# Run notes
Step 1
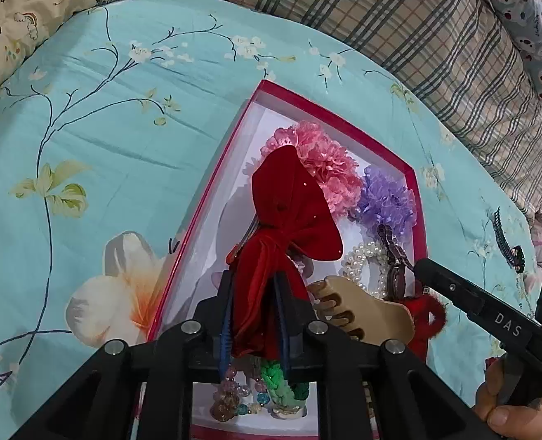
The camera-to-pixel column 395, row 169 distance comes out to 288 millimetres.
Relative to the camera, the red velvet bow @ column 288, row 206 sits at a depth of 151 millimetres.
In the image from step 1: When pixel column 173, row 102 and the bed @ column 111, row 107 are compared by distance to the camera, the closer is the bed @ column 111, row 107.
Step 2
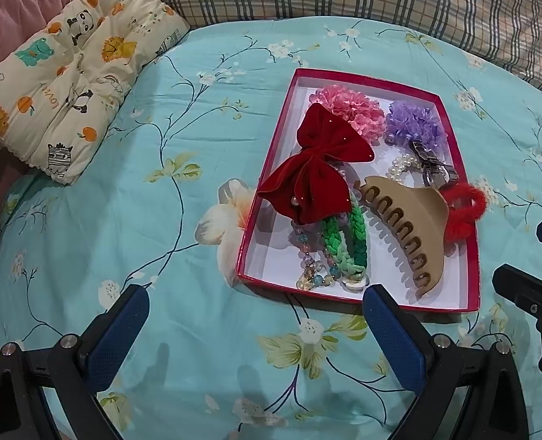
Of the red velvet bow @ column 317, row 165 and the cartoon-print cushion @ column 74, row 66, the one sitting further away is the cartoon-print cushion.
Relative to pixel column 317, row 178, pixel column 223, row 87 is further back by 133 millimetres.
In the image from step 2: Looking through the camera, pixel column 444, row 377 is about 49 millimetres away.
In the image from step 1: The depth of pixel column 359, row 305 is 163 millimetres.
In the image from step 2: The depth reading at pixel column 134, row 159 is 292 millimetres.
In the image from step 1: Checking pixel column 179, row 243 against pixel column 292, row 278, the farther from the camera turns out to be pixel column 179, row 243.
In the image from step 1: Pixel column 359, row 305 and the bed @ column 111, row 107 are 257 millimetres apart.
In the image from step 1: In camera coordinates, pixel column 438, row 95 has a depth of 368 millimetres.
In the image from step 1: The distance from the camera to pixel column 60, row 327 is 101 millimetres.
